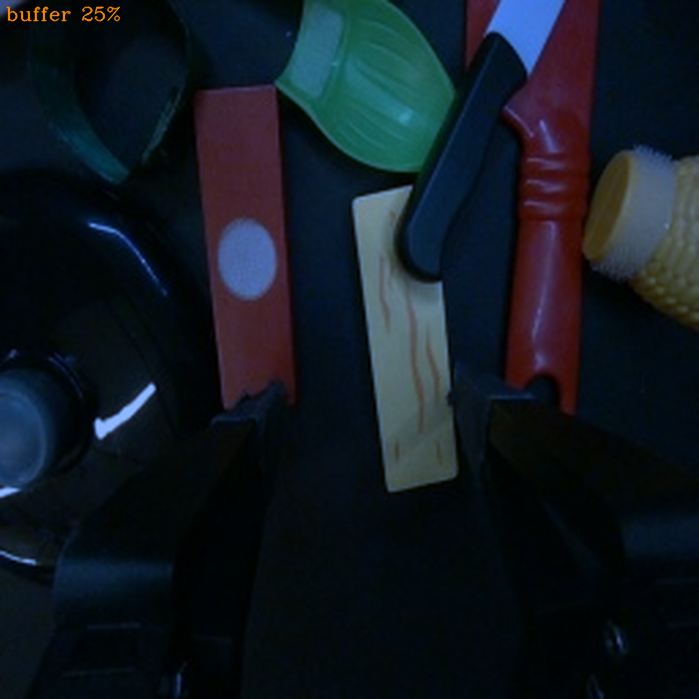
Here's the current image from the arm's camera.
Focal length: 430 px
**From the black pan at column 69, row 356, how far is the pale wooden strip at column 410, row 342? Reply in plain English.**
Estimated: 0.107 m.

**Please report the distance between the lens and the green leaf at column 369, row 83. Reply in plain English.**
Approximately 0.127 m.

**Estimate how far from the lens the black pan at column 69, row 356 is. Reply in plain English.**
The camera is 0.132 m from the black pan at column 69, row 356.

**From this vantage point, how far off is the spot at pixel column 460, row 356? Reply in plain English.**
It's roughly 0.150 m from the lens.

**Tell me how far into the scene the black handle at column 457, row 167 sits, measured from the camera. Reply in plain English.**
0.124 m, roughly.

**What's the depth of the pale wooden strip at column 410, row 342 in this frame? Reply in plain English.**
Close to 0.137 m.

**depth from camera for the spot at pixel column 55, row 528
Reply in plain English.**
Approximately 0.143 m.

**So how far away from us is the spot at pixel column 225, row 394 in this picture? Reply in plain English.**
It's 0.143 m away.

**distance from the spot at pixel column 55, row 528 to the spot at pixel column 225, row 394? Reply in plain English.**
Around 0.067 m, point to point.

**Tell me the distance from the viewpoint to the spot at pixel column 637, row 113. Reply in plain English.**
0.138 m, roughly.

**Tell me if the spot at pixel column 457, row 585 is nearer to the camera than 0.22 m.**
yes

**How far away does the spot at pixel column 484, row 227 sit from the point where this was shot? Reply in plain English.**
The spot at pixel column 484, row 227 sits about 0.142 m away.

